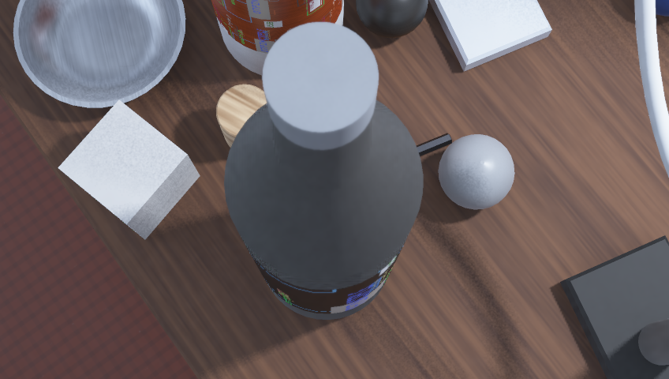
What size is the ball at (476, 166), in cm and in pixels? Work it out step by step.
Actual size ~ 4.1 cm
Endpoints: (476, 134), (476, 208)
Apparent size = 208 - 134 = 74 px
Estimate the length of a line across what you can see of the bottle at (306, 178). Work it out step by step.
Actual size ~ 7.4 cm
Endpoints: (230, 214), (408, 131)
Apparent size = sqrt((408 - 230)**2 + (214 - 131)**2) = 196 px
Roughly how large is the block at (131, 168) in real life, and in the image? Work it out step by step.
Actual size ~ 6.5 cm
Endpoints: (89, 133), (175, 204)
Apparent size = sqrt((175 - 89)**2 + (204 - 133)**2) = 112 px
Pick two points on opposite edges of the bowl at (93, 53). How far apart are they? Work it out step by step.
Actual size ~ 9.4 cm
Endpoints: (17, 53), (178, 53)
Apparent size = 178 - 17 = 161 px
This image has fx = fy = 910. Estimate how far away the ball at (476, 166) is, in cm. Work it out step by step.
Depth = focal length * actual size / apparent size = 910 * 4.1 / 74 = 50.4 cm
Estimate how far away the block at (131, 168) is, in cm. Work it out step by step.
Depth = focal length * actual size / apparent size = 910 * 6.5 / 112 = 52.8 cm
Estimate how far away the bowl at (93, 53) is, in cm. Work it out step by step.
Depth = focal length * actual size / apparent size = 910 * 9.4 / 161 = 53.1 cm
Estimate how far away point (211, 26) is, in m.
0.56
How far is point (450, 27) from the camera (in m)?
0.54
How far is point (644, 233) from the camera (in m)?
0.53
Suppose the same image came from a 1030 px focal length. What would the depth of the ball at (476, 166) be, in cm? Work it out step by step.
Depth = focal length * actual size / apparent size = 1030 * 4.1 / 74 = 57.1 cm
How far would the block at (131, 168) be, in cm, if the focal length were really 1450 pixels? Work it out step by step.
Depth = focal length * actual size / apparent size = 1450 * 6.5 / 112 = 84.2 cm
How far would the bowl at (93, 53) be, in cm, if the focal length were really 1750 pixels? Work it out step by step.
Depth = focal length * actual size / apparent size = 1750 * 9.4 / 161 = 102.2 cm
